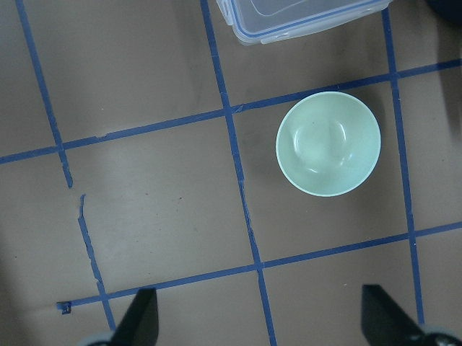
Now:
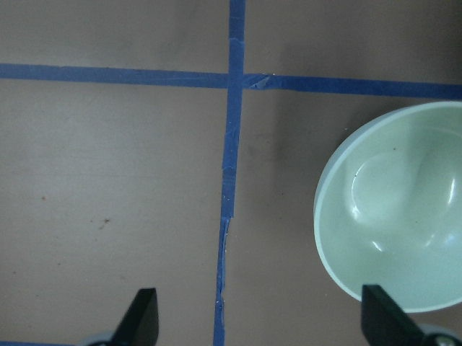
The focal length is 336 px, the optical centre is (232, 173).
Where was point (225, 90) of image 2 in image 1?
[224, 116]
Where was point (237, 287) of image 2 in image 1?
[257, 219]
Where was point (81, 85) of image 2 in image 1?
[157, 132]
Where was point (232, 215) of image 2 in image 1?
[243, 179]
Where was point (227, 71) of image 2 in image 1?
[222, 107]
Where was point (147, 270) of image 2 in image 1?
[207, 221]
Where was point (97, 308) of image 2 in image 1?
[184, 252]
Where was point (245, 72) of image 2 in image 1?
[230, 106]
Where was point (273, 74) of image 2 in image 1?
[244, 103]
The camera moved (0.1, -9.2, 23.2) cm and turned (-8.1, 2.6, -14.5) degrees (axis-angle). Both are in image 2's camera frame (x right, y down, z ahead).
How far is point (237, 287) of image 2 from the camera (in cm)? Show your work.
In image 1: (257, 219)
Lens distortion: small
With the camera's turn undone = (257, 219) rotated by (8.1, -2.6, 14.5) degrees = (235, 174)
Disparity in y = 174 − 287 = -113 px
Pixels from centre = 174 − 173 = 1 px
Depth = (focal length × move down − pixels from centre × move ahead) ÷ disparity = (336 × (-9.2) − 1 × 23.2) ÷ (-113) = (-3091.2 − 23.2) ÷ (-113) = -3114.4 ÷ (-113) = 27.6 cm
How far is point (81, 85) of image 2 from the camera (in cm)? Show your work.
In image 1: (157, 132)
Lens distortion: small
With the camera's turn undone = (157, 132) rotated by (8.1, -2.6, 14.5) degrees = (158, 62)
Disparity in x = 158 − 81 = 77 px
Pixels from centre = 158 − 232 = -74 px
Depth = (focal length × move right − pixels from centre × move ahead) ÷ disparity = (336 × 0.1 − (-74) × 23.2) ÷ 77 = (33.6 − (-1716.8)) ÷ 77 = 1750.4 ÷ 77 = 22.7 cm
